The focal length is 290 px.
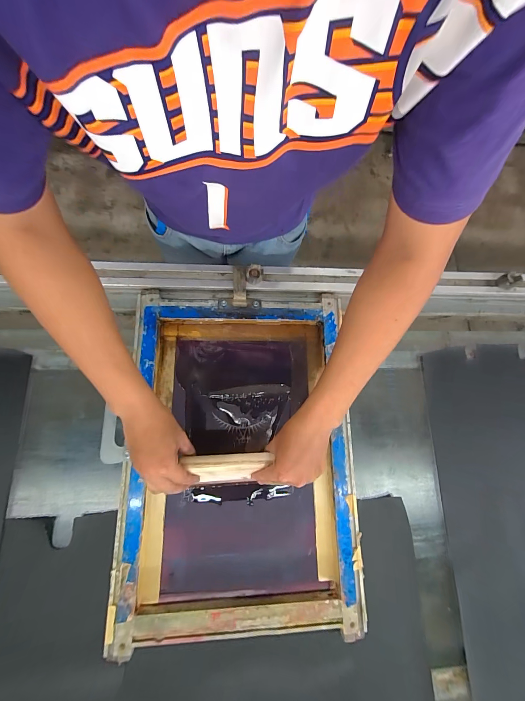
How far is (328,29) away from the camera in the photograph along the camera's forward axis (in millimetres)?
176

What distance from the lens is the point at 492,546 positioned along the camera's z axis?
0.54 m

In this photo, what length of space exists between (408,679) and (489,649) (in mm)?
159

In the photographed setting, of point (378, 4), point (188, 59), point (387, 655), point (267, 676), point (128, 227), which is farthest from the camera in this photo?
point (128, 227)

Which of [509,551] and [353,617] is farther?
[509,551]

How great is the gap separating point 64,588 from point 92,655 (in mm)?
113

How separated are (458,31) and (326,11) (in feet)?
0.25

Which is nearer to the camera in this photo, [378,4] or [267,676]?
[378,4]

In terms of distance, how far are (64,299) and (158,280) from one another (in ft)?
0.90

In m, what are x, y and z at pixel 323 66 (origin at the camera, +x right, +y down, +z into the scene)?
(0.041, -0.190, 0.194)

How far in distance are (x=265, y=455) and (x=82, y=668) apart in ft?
1.48

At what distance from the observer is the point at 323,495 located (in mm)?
516

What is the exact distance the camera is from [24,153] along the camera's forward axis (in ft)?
0.77

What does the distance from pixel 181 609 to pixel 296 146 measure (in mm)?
621

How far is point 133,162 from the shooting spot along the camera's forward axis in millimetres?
274

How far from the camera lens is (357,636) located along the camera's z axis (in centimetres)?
44.9

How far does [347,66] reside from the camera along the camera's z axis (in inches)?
7.46

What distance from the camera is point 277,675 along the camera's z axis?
1.600ft

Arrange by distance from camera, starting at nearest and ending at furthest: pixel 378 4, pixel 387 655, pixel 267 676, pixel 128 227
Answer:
pixel 378 4 < pixel 387 655 < pixel 267 676 < pixel 128 227

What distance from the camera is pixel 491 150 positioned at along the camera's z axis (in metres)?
0.22

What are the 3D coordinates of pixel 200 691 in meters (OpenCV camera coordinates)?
(-0.104, 0.569, 0.484)

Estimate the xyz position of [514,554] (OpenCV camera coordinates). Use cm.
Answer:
(47.0, 37.9, 53.9)

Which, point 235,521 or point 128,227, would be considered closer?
point 235,521
